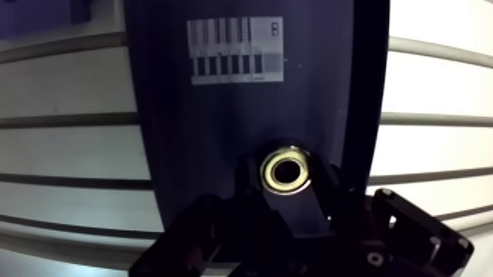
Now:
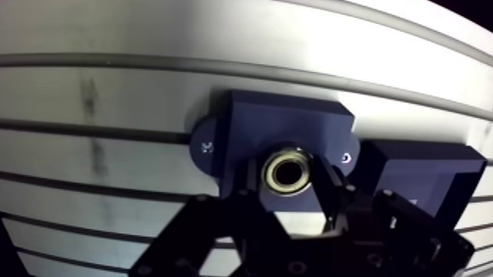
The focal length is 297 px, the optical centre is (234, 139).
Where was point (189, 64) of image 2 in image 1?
out of view
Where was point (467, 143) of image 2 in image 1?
out of view
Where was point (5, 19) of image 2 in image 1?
out of view
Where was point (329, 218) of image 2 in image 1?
on the gripper
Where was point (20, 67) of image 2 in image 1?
out of view
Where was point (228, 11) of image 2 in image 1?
out of view
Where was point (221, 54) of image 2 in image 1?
out of view
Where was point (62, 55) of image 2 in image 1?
out of view
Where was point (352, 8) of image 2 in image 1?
out of view
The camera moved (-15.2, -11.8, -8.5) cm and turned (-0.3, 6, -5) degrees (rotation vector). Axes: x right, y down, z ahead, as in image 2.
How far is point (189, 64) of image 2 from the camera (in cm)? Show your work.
Same point in image 1: out of view, so can't triangulate
Depth by eye ≈ 17.7 cm
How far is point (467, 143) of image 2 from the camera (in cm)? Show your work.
Same point in image 1: out of view, so can't triangulate
Depth by eye ≈ 21.5 cm
